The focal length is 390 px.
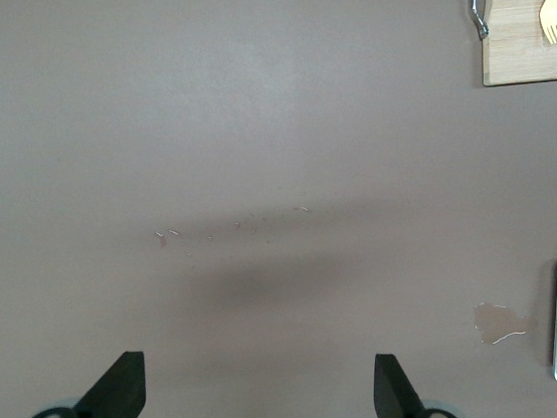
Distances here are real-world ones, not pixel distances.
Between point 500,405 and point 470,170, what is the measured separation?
0.387 meters

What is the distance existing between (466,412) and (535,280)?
0.779ft

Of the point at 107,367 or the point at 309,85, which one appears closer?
the point at 309,85

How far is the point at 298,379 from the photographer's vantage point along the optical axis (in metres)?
0.587

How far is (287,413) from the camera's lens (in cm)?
59.6

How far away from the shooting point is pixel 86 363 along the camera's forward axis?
1.865 ft

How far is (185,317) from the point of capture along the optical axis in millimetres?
563

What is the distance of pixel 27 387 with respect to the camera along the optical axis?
571 mm

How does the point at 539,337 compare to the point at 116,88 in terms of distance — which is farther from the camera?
the point at 539,337

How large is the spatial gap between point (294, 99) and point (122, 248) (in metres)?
0.311

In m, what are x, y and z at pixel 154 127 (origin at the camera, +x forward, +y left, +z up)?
(0.515, 0.163, 0.107)

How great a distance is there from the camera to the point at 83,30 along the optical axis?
49.1cm

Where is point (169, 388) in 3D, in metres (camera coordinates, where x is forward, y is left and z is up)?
(0.581, 0.164, -0.270)

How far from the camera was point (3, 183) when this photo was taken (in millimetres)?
520

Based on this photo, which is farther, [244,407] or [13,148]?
[244,407]

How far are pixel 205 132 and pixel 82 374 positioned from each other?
399 millimetres

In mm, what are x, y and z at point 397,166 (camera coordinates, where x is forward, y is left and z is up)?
(536, -165, 59)

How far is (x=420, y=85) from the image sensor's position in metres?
0.519

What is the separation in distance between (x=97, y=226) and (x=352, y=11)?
443mm

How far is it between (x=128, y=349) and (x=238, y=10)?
0.492 meters

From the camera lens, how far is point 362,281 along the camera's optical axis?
1.849ft
